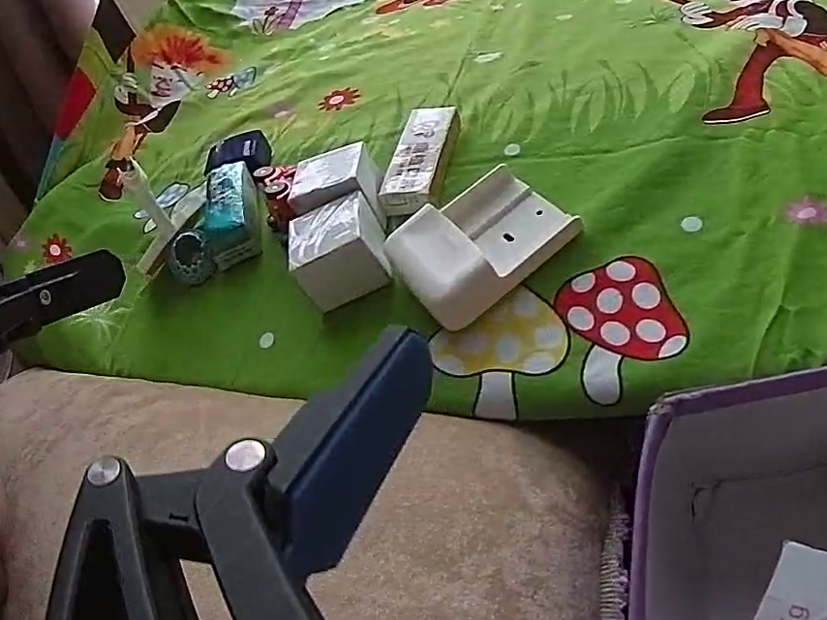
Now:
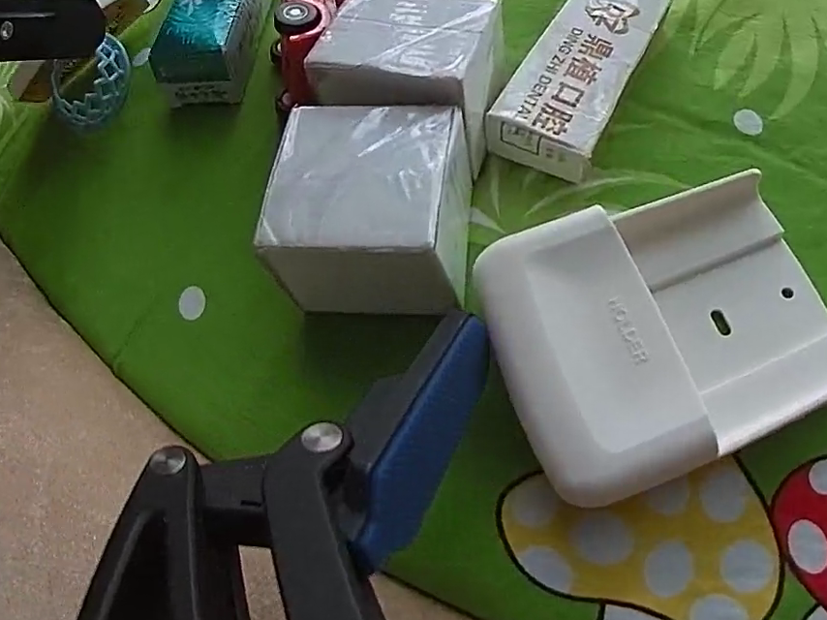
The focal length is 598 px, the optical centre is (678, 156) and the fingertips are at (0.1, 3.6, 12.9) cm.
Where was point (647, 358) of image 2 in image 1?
[457, 248]
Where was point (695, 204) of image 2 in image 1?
[483, 190]
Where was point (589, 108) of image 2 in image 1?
[423, 173]
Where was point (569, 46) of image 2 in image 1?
[408, 152]
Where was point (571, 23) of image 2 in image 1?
[406, 142]
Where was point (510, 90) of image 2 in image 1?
[385, 182]
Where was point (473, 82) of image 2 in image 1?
[363, 181]
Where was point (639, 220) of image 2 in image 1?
[454, 207]
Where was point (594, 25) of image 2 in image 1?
[417, 138]
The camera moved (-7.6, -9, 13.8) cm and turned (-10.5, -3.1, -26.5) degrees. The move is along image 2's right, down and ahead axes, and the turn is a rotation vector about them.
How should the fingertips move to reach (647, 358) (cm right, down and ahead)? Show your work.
Same point in image 1: (457, 248)
Lens distortion: small
With the camera's turn undone = (457, 248) rotated by (10.5, 3.1, 26.5) degrees = (499, 42)
Disparity in y = 42 - 358 = -316 px
Pixels from centre = 42 - 156 = -114 px
Depth = (focal length · move down - pixels from centre · move ahead) / disparity = (598 · (-9) - (-114) · 13.8) / (-316) = (-5382 - (-1573.2)) / (-316) = -3808.8 / (-316) = 12.1 cm
Right of the camera ≈ -0.7 cm
Down from the camera ≈ 4.3 cm
From the fingertips = (right, down, depth) - fingertips = (-0.7, 4.3, 12.1) - (0.1, 3.6, 12.9) = (-0.8, 0.7, -0.8) cm
Would the fingertips close on that exact spot? yes
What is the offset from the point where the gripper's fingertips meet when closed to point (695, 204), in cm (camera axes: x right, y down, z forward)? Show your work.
Same point in image 1: (483, 190)
Lens distortion: small
With the camera's turn undone = (483, 190) rotated by (10.5, 3.1, 26.5) degrees = (544, 0)
Disparity in y = 0 - 204 = -204 px
Pixels from centre = 0 - 156 = -156 px
Depth = (focal length · move down - pixels from centre · move ahead) / disparity = (598 · (-9) - (-156) · 13.8) / (-204) = (-5382 - (-2152.8)) / (-204) = -3229.2 / (-204) = 15.8 cm
Right of the camera = (x - centre x) · depth / focal length = (695 - 678) · 15.8 / 598 = 0.4 cm
Down from the camera = (y - centre y) · depth / focal length = (204 - 156) · 15.8 / 598 = 1.3 cm
From the fingertips = (right, down, depth) - fingertips = (0.4, 1.3, 15.8) - (0.1, 3.6, 12.9) = (0.3, -2.3, 2.9) cm
Would the fingertips close on that exact spot? no
